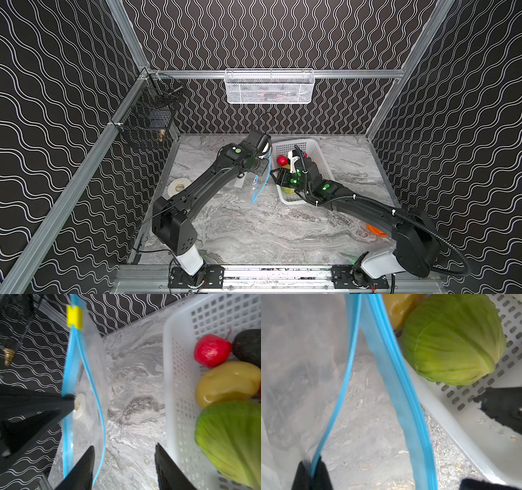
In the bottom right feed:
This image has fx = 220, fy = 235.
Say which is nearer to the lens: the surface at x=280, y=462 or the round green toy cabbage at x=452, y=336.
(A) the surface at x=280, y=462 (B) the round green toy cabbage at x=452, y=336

(B)

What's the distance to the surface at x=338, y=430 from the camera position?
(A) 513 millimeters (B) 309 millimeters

(B)

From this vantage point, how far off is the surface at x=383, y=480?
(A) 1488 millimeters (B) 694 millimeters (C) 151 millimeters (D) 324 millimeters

(D)

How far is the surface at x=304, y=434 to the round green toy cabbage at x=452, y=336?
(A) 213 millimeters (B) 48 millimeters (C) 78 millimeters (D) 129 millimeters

(A)

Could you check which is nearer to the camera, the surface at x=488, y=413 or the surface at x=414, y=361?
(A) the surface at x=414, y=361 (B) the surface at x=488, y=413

(B)

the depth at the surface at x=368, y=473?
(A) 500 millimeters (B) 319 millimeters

(B)

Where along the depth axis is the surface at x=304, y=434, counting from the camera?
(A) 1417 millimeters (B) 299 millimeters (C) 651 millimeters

(B)

